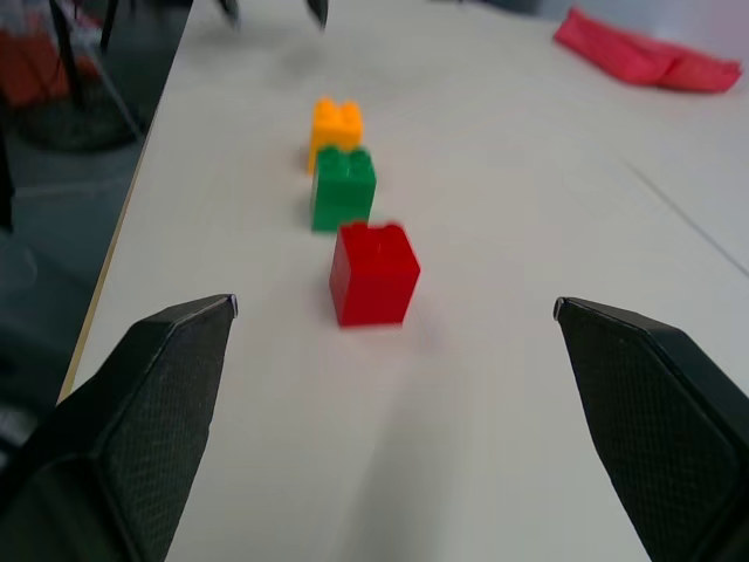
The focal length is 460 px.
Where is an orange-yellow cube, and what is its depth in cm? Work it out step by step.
Pixel: (336, 123)
Endpoints: (312, 135), (360, 140)
Span in pixels = √((360 - 312)² + (140 - 135)²) = 48 px
Actual span ≈ 2.9 cm
Distance from the camera = focal length · actual span / span in pixels = 460 · 2.9 / 48 = 27.8 cm
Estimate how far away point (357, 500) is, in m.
0.150
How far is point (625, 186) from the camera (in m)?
0.358
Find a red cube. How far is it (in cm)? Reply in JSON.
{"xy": [376, 269], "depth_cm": 18.0}
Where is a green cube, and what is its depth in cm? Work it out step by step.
Pixel: (344, 184)
Endpoints: (313, 188), (374, 191)
Span in pixels = √((374 - 313)² + (191 - 188)²) = 61 px
Actual span ≈ 3.0 cm
Distance from the camera = focal length · actual span / span in pixels = 460 · 3.0 / 61 = 22.6 cm
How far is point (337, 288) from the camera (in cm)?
20.3
